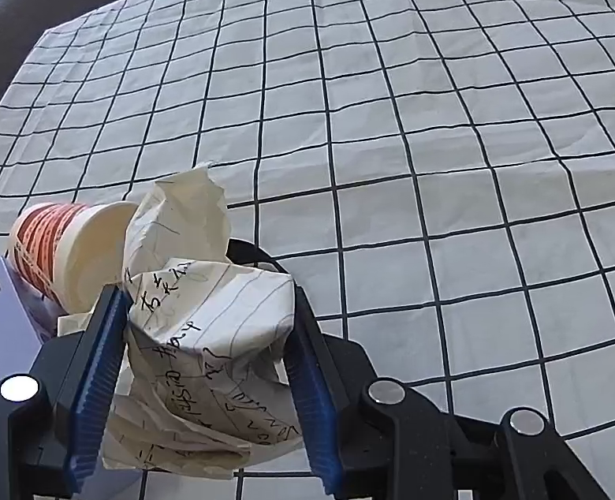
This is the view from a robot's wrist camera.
What distance separates pixel (x=102, y=131) from pixel (x=451, y=214)?
1) 27.8 cm 2) 14.5 cm
1
How far is it from pixel (x=44, y=256) over to pixel (x=277, y=218)?
1) 13.0 cm 2) 24.3 cm
1
In this picture, how far from the camera is pixel (x=599, y=222)?
1) 23.5 cm 2) 12.9 cm
1
Which is at less depth: pixel (x=102, y=131) or pixel (x=277, y=218)?
1) pixel (x=277, y=218) 2) pixel (x=102, y=131)
1
Looking at this photo, what's the depth of pixel (x=451, y=214)?
1) 12.1 cm 2) 25.7 cm
2
